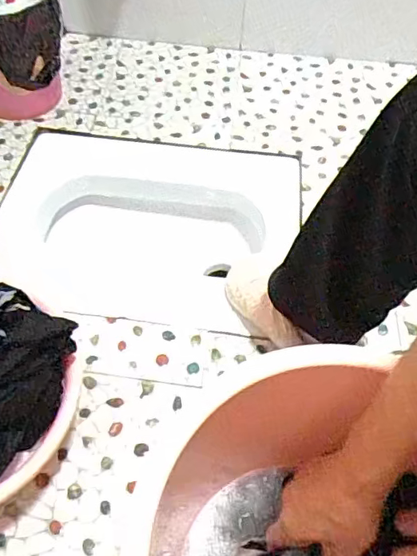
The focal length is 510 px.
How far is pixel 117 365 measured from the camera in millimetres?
770

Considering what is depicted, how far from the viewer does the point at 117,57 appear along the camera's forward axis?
1222 millimetres

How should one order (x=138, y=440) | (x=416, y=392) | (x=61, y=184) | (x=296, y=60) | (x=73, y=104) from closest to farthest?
(x=416, y=392), (x=138, y=440), (x=61, y=184), (x=73, y=104), (x=296, y=60)

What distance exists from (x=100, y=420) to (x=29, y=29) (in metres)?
0.727

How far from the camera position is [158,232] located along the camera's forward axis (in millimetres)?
1103

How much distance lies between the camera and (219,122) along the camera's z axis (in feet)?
3.659

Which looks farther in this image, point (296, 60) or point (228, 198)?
point (296, 60)

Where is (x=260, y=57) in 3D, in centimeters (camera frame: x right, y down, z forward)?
(12.8, -55.0, 123.9)

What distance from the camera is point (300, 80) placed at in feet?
3.916

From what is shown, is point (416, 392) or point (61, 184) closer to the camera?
point (416, 392)

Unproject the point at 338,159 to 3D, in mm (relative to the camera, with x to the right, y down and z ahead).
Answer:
(265, -243, 1034)

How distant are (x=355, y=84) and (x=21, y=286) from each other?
894 mm

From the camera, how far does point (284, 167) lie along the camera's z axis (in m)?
1.047

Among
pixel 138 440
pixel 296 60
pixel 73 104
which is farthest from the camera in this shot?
pixel 296 60

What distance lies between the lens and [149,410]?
28.84 inches

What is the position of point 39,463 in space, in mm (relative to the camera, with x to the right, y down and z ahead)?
(-194, 212, 583)

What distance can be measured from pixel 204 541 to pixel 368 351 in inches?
16.73

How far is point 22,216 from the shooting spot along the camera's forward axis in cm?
101.1

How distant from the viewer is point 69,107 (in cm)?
111.8

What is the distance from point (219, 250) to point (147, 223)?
0.169m

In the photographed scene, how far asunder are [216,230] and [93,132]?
0.340m

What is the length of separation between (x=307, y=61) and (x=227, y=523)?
1087 mm

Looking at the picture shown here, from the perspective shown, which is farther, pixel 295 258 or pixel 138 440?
pixel 138 440
